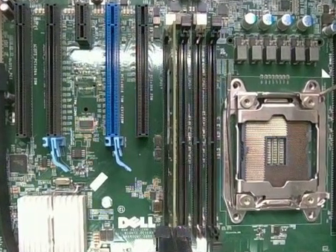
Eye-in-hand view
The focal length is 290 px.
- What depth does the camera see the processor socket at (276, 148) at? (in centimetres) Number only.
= 21.2
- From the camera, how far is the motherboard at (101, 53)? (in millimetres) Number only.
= 206
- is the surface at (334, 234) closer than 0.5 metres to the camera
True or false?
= true
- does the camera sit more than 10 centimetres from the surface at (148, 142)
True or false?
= true
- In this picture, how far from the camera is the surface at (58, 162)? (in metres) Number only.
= 0.182
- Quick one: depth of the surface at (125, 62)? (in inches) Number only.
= 8.1
